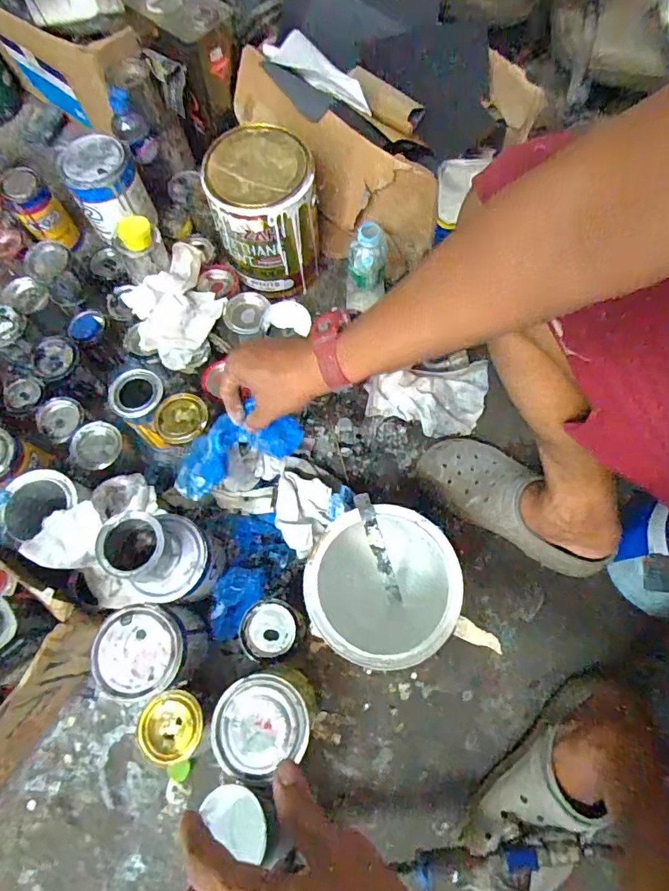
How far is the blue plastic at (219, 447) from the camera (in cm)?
58.4
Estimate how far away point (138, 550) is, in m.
0.525
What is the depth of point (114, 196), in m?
0.696
